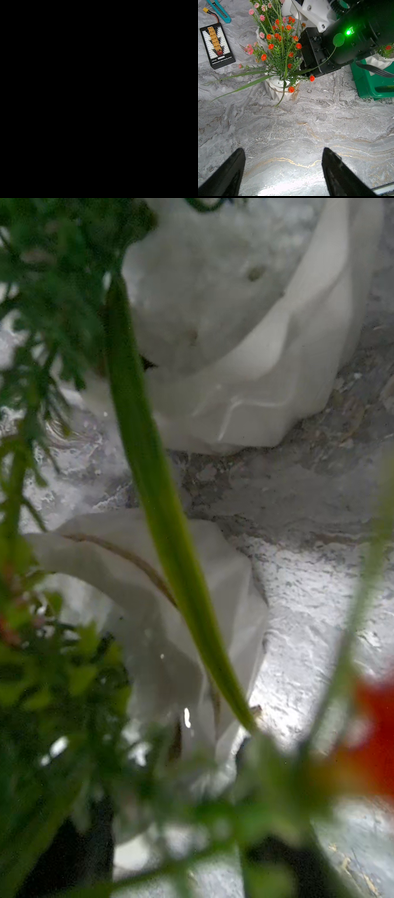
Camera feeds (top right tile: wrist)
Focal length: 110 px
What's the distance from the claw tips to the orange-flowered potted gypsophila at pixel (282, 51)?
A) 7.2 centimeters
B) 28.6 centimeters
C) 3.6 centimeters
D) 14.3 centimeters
D)
